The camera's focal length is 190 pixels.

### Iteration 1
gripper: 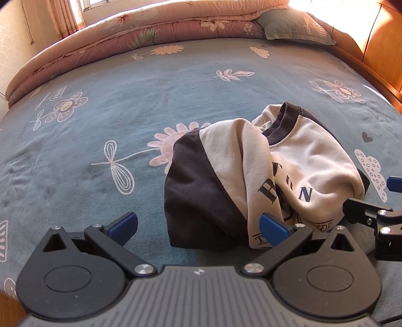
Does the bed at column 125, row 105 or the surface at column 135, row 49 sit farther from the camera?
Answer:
the surface at column 135, row 49
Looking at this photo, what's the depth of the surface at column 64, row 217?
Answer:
25.4 cm
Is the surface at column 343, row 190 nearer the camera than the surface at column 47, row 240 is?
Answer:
no
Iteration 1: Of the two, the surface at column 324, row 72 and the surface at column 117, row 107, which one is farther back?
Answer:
the surface at column 324, row 72

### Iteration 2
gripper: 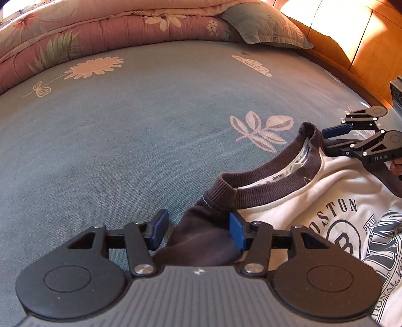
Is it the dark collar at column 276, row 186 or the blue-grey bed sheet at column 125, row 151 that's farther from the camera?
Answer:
the blue-grey bed sheet
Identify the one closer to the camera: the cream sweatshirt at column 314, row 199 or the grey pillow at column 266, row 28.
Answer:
the cream sweatshirt
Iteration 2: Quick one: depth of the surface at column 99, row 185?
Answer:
15.8 cm
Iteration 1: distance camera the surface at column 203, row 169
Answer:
20.1 cm
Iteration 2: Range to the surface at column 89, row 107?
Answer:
22.9 cm
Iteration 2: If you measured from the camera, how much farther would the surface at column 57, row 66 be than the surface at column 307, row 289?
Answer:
30.2 cm
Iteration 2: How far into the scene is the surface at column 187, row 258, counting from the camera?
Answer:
12.1 cm
